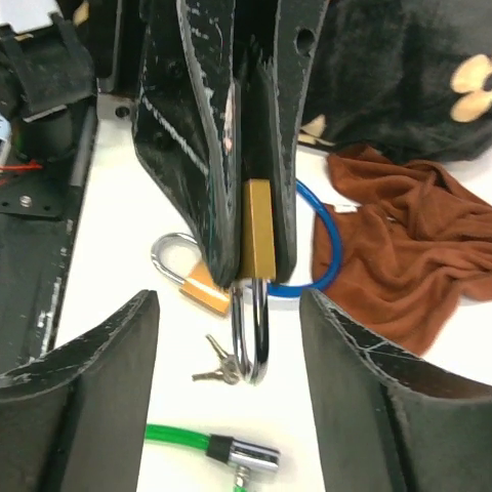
Input: from the fingertips, is the brown cloth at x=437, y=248 under 900 mm away
Output: yes
Input: Is the fingertip distance to the padlock at x=199, y=287 shorter than 100 mm?
Output: no
